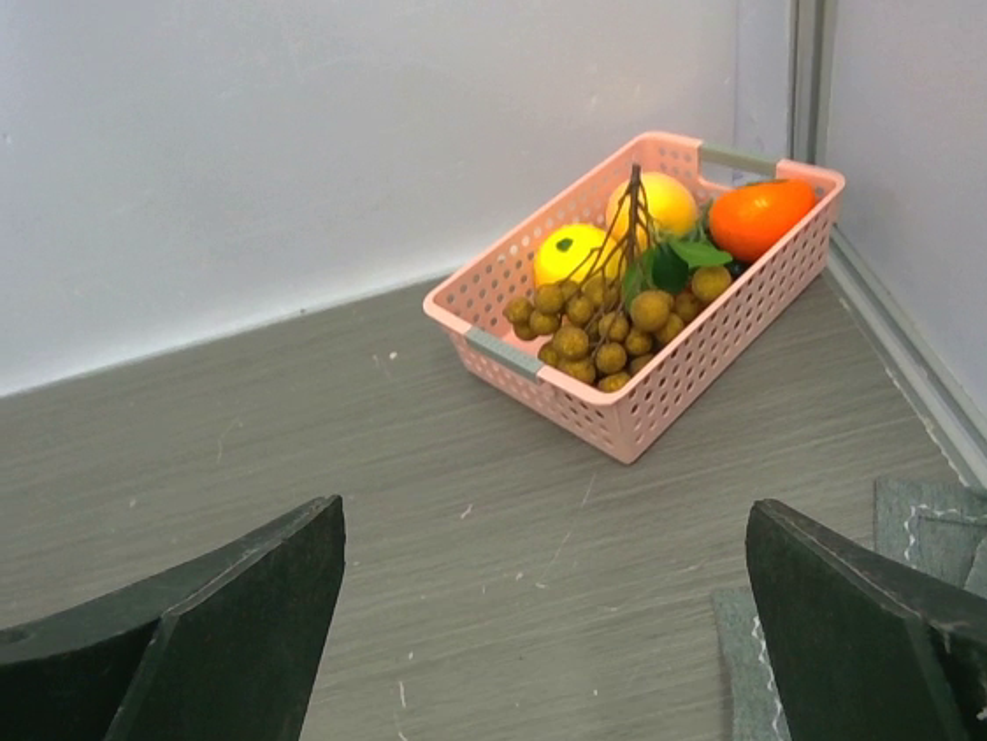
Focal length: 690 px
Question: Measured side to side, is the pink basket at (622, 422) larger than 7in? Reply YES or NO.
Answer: YES

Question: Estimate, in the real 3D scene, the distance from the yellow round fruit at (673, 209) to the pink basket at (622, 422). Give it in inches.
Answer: approx. 9.2in

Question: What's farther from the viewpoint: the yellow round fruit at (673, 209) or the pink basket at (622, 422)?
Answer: the yellow round fruit

